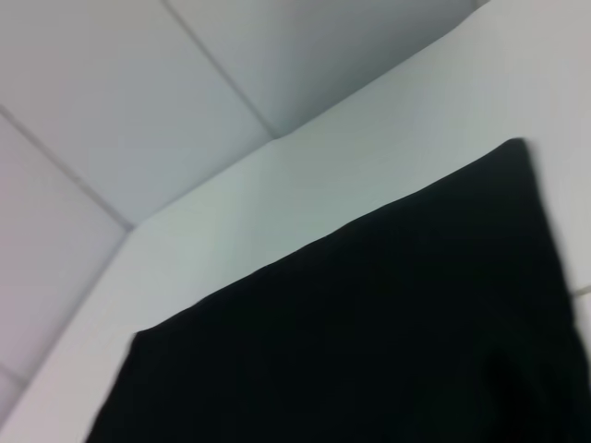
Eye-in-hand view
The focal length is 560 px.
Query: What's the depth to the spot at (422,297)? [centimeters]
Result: about 43 cm
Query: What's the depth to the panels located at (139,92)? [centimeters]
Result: about 99 cm
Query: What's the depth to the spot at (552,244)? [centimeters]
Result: about 38 cm
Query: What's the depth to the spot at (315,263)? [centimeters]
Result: about 57 cm
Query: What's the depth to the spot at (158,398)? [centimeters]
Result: about 59 cm
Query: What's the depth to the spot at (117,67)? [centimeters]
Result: about 97 cm
